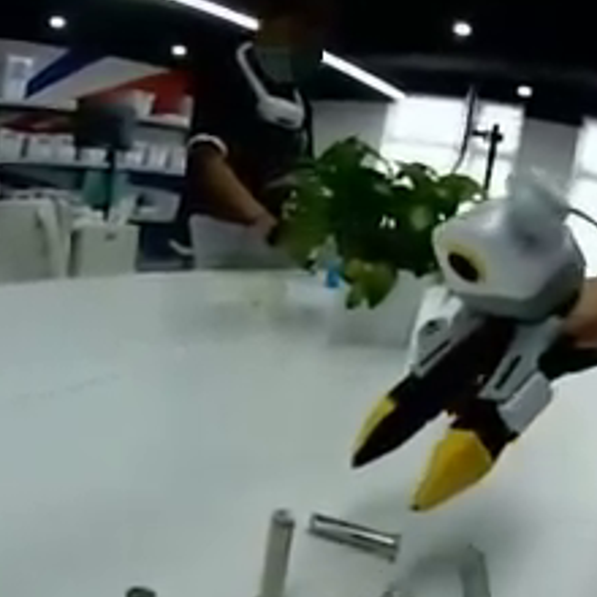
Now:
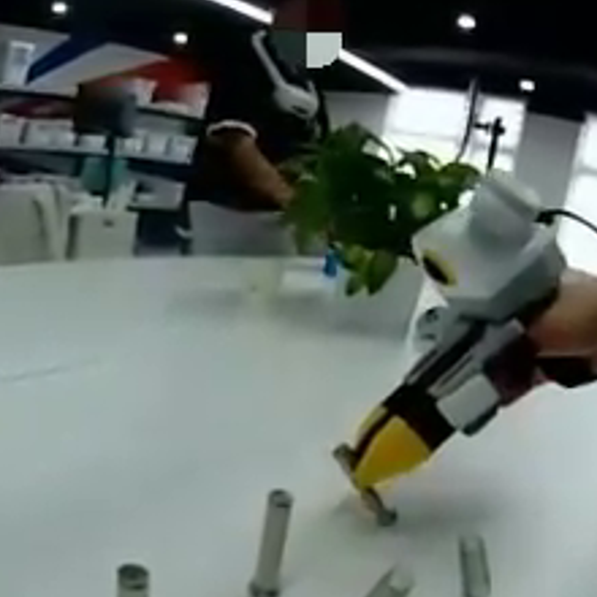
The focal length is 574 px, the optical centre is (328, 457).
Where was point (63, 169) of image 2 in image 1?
[64, 183]
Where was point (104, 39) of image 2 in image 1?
[102, 53]
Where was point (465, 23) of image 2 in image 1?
[461, 30]
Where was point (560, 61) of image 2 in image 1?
[557, 66]
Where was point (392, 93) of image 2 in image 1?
[390, 101]
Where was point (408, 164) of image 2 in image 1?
[406, 176]
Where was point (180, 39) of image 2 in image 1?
[178, 51]
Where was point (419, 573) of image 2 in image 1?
[420, 588]
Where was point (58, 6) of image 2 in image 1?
[56, 21]
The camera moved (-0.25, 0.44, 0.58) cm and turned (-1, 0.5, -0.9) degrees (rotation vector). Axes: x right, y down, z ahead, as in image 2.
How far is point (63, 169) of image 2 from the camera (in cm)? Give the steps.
Match in image 1: (64, 183)
Lens distortion: too large to triangulate
Estimated depth ~ 395.4 cm
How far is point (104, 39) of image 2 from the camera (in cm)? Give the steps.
Match in image 1: (102, 53)
Lens distortion: too large to triangulate
Estimated depth ~ 372.2 cm
